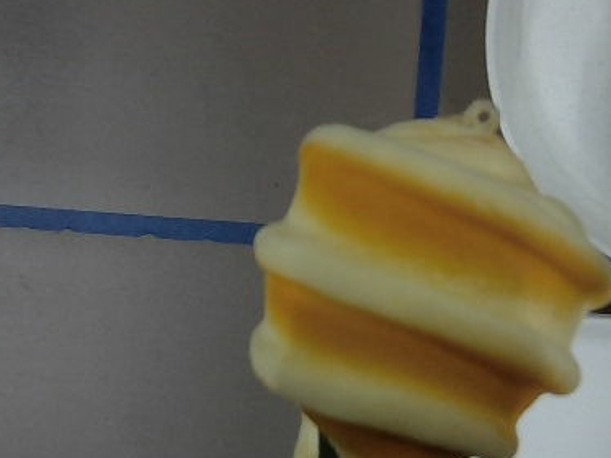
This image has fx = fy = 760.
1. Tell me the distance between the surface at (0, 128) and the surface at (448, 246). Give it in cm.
27.0 centimeters
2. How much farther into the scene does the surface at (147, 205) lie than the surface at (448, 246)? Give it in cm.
22.5 centimeters
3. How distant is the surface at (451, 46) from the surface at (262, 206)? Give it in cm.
10.4 centimeters
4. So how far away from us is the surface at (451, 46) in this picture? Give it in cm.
30.7 centimeters
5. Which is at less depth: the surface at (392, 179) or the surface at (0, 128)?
the surface at (392, 179)
